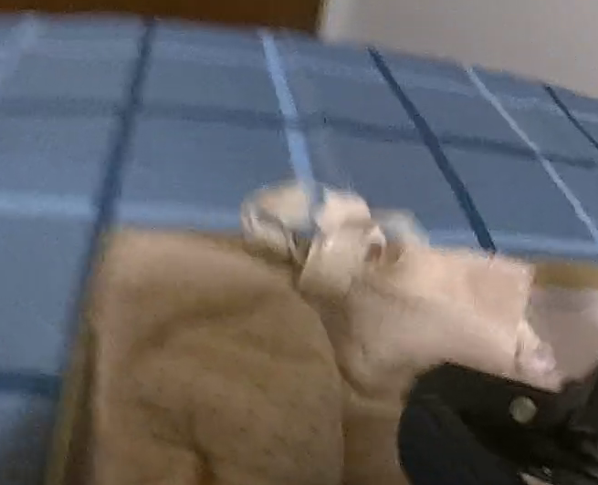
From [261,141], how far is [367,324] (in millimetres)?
211

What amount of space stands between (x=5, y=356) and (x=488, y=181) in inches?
12.95

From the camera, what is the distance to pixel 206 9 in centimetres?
121.4

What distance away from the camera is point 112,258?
0.165 m

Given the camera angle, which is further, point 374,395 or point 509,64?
point 509,64

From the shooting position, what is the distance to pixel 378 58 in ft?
1.736

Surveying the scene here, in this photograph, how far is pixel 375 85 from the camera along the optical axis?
47.3 cm

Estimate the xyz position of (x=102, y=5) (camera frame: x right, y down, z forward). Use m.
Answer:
(-0.411, -0.529, 1.101)

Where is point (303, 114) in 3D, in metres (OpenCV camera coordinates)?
(0.005, -0.092, 0.397)

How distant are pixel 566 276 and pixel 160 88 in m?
0.295

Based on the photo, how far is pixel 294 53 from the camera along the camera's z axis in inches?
19.28

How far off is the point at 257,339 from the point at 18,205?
0.175m

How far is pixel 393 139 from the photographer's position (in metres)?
0.401

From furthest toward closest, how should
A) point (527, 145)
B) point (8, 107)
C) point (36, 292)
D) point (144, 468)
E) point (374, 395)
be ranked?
point (527, 145), point (8, 107), point (36, 292), point (374, 395), point (144, 468)

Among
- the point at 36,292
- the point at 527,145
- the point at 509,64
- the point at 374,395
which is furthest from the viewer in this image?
the point at 509,64

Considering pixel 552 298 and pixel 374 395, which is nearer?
pixel 374 395

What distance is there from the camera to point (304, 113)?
398 mm

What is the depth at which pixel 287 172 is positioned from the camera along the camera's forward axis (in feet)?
1.093

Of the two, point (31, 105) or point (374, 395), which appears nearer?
point (374, 395)

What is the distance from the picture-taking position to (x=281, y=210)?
0.216 meters

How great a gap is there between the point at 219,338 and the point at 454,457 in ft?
0.240

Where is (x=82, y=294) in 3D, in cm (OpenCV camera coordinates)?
(-9.1, 2.2, 22.5)

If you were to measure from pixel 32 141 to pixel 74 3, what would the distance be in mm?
947
